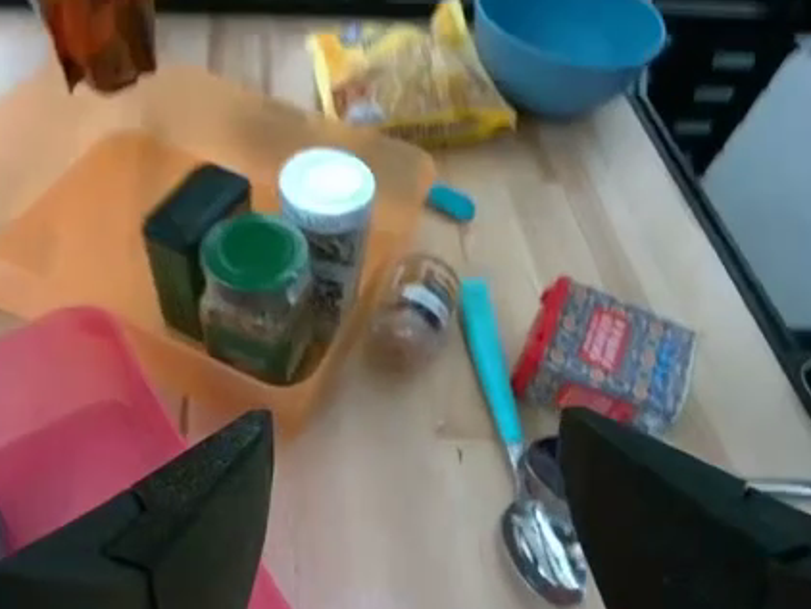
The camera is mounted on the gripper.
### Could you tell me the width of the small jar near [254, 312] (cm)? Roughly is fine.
roughly 5 cm

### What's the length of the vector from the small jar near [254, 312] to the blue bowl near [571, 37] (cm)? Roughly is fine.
roughly 44 cm

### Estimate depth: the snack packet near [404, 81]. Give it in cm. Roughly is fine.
roughly 45 cm

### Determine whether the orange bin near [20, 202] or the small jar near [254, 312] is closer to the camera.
the small jar

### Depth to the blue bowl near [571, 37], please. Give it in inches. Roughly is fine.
roughly 21 in

